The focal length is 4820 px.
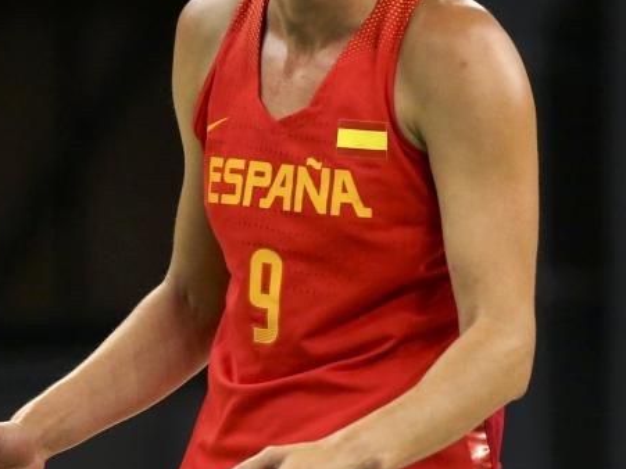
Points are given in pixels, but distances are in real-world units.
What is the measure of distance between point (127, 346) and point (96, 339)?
71.5 ft

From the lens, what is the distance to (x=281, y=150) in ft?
21.6

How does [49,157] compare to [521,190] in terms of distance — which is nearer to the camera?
[521,190]

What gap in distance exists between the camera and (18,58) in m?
29.3

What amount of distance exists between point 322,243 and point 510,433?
1853cm

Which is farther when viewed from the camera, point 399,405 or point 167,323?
point 167,323

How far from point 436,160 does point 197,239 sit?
3.06 ft

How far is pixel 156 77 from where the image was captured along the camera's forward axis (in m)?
28.9

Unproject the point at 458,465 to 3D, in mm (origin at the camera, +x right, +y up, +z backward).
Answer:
(197, -312, -6503)

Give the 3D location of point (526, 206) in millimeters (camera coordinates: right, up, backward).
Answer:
(278, 37, -6275)

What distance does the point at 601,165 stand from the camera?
26.1m

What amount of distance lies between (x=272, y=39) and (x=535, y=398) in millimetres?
18722

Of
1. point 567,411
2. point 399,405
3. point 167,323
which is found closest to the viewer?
point 399,405

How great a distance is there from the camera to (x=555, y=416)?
25.6 metres

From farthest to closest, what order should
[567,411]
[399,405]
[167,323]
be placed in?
[567,411], [167,323], [399,405]

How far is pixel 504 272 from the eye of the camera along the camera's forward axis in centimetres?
616

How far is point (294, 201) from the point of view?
6.52 m

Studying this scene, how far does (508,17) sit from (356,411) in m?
19.1

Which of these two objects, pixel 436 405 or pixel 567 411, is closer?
pixel 436 405

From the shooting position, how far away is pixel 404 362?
255 inches

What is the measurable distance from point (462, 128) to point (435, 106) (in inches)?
3.4

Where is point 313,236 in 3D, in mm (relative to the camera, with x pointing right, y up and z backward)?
(0, -3, -6505)

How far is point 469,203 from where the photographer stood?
6235 mm
